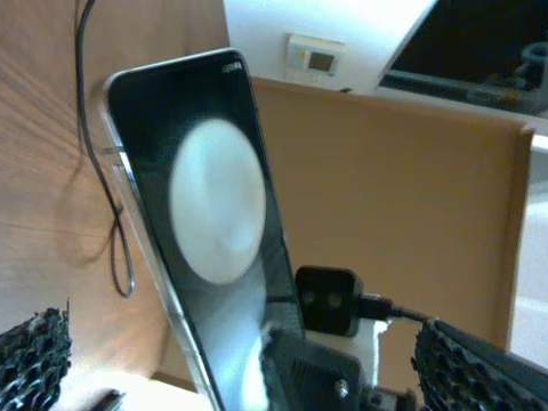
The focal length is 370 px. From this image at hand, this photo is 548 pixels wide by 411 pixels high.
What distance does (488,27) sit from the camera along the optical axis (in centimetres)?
71.9

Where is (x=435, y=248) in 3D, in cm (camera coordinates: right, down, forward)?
(40.9, 10.9, 97.0)

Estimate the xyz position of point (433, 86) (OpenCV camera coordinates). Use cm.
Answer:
(38.3, -28.9, 92.1)

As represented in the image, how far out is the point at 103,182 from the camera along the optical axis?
0.388 m

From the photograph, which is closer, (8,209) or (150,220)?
(150,220)

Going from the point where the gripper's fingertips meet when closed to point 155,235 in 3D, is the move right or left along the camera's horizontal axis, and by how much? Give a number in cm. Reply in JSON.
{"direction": "left", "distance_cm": 2.5}

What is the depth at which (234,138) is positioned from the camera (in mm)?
134

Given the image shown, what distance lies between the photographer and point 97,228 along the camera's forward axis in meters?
0.400

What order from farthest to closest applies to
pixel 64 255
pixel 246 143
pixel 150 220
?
pixel 64 255 → pixel 246 143 → pixel 150 220

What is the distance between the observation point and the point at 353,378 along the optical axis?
194 mm

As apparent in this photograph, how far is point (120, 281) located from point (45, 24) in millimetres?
348

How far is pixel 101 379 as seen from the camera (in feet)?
1.681

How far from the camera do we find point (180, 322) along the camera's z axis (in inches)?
4.33

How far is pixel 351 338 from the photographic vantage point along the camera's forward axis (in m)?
0.237

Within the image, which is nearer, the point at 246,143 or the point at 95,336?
the point at 246,143

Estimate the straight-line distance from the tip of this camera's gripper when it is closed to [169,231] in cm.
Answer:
3.5

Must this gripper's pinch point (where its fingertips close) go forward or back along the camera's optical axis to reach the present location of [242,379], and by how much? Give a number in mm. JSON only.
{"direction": "forward", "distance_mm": 39}

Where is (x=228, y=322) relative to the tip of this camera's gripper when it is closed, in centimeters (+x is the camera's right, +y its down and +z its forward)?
(-0.8, 0.6, 3.1)

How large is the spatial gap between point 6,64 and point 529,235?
1369 mm

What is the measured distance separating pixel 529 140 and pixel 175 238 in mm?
1161

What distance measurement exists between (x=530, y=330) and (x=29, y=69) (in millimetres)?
1400

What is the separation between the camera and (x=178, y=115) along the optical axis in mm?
109

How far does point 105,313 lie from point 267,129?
26.26 inches

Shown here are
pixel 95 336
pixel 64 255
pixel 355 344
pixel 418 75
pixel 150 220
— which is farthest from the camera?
pixel 418 75

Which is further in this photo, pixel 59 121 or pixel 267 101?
pixel 267 101

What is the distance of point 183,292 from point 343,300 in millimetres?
157

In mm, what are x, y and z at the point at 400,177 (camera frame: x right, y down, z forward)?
(327, -73, 991)
